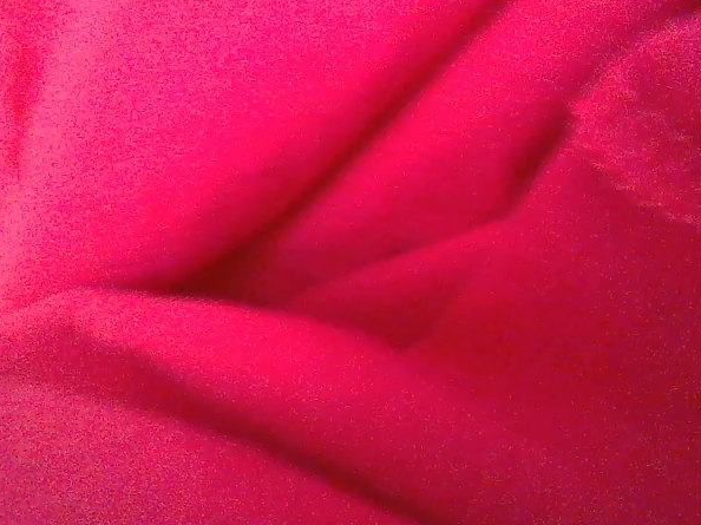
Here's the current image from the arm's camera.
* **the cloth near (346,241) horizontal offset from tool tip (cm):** left: 0.1
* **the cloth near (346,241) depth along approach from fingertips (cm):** 2.3
